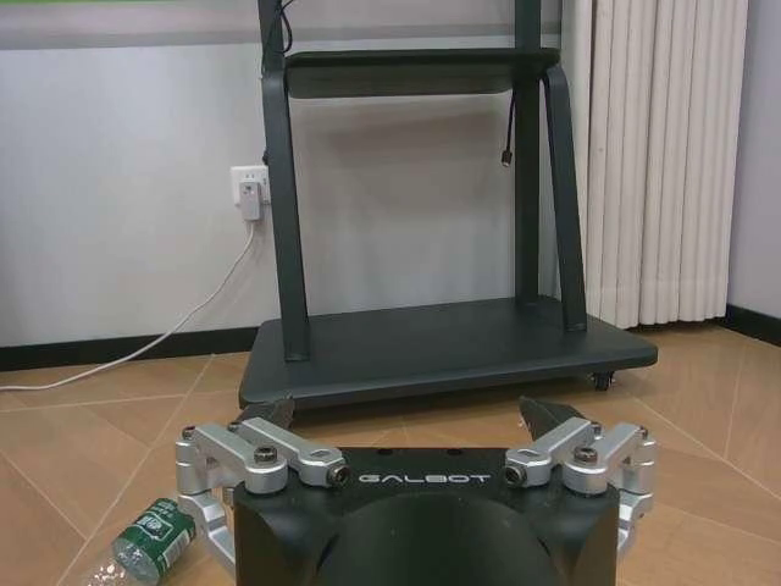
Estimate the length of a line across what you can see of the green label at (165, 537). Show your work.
True span ≈ 5.6 cm
Endpoints: (141, 515), (182, 552)
Apparent span = sqrt((182 - 141)^2 + (552 - 515)^2) = 55 px
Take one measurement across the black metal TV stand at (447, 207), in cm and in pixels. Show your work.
True span ≈ 55.3 cm
Endpoints: (447, 50), (447, 390)
Apparent span = 390 - 50 = 340 px
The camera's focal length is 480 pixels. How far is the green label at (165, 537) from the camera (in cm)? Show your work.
Depth = focal length * true span / apparent span = 480 * 5.6 / 55 = 48.9 cm
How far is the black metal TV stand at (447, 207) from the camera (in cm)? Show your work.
Depth = focal length * true span / apparent span = 480 * 55.3 / 340 = 78.1 cm
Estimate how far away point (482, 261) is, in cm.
118.3
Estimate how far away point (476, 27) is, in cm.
106.3
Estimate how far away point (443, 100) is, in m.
1.09
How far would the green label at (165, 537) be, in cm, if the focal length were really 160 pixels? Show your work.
Depth = focal length * true span / apparent span = 160 * 5.6 / 55 = 16.3 cm
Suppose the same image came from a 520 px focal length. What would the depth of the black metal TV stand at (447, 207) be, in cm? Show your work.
Depth = focal length * true span / apparent span = 520 * 55.3 / 340 = 84.6 cm
